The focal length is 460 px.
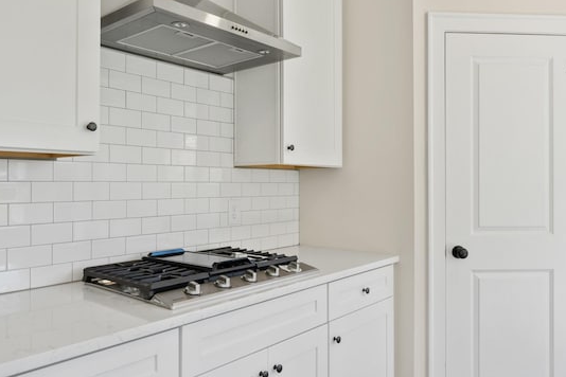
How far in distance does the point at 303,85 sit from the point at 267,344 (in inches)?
52.2

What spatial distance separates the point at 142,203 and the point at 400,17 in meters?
1.68

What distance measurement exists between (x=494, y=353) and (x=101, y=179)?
222 centimetres

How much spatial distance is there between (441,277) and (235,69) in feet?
5.09

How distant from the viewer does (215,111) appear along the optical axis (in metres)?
2.34

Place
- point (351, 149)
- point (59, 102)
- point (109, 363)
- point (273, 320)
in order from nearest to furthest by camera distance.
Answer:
1. point (109, 363)
2. point (59, 102)
3. point (273, 320)
4. point (351, 149)

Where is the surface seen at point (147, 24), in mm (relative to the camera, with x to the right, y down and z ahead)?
(-489, -592, 1649)

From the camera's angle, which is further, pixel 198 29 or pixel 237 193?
pixel 237 193

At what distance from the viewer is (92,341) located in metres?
1.10

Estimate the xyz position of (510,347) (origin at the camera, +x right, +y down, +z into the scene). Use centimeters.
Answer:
(123, 86, 258)

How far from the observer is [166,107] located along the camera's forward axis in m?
2.09

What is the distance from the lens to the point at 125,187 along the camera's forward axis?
192cm

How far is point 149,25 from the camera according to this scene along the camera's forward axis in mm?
1659

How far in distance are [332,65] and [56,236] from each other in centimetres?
167

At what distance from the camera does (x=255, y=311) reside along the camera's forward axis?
1587 mm

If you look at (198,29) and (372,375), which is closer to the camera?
(198,29)

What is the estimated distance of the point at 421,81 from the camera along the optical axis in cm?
253

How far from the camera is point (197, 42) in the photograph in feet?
6.16

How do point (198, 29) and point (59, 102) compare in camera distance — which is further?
point (198, 29)

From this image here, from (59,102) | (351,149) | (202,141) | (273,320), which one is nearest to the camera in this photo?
(59,102)

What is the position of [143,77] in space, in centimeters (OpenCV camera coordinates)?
(-60, -48, 198)

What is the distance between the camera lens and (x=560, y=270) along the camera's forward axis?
101 inches

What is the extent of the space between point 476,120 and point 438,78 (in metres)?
0.30
